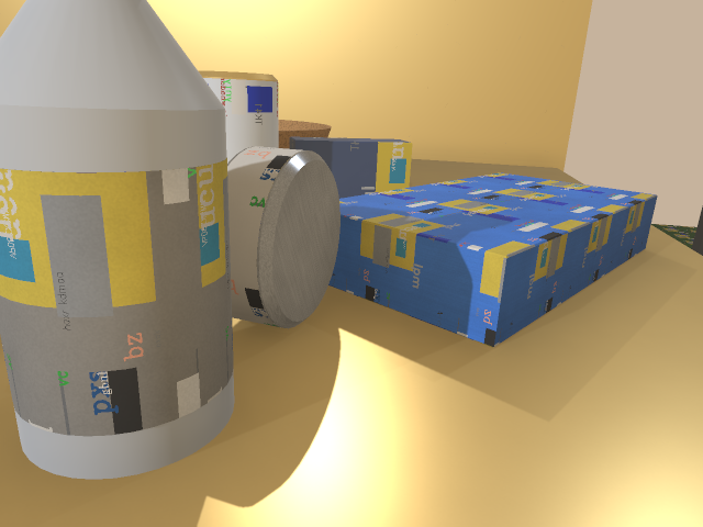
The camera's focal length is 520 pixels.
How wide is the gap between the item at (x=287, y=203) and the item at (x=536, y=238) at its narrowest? 7 millimeters.
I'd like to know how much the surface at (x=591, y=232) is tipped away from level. 90 degrees.
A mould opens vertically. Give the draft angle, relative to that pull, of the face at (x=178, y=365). 0 degrees.
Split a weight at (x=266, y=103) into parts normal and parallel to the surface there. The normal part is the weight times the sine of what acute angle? 0 degrees.
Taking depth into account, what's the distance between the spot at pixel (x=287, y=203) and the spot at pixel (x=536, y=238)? 128 millimeters.
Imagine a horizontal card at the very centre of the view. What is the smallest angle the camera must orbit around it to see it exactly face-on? 72 degrees.
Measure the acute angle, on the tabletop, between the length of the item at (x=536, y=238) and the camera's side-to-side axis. 47 degrees.
